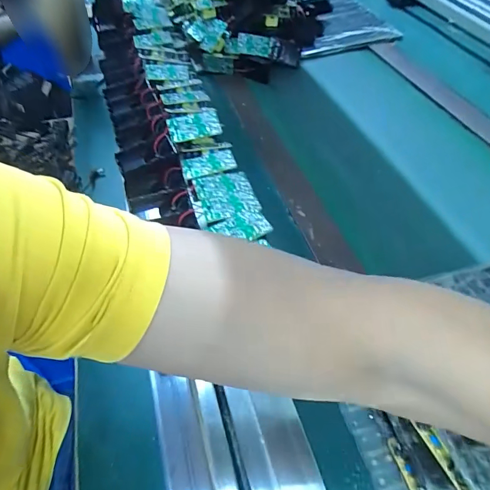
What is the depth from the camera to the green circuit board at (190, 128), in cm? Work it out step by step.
Opposite edges: (168, 132), (219, 121)
Actual size across the line of sight ≈ 6.7 cm
Size in the image = √((219 − 168)² + (132 − 121)²) = 52 px
Focal length ≈ 400 px
Depth = focal length × actual size / size in the image = 400 × 6.7 / 52 = 51.5 cm
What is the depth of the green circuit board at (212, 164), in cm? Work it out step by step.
Opposite edges: (182, 169), (234, 157)
Actual size across the line of sight ≈ 6.6 cm
Size in the image = √((234 − 182)² + (169 − 157)²) = 53 px
Depth = focal length × actual size / size in the image = 400 × 6.6 / 53 = 49.8 cm
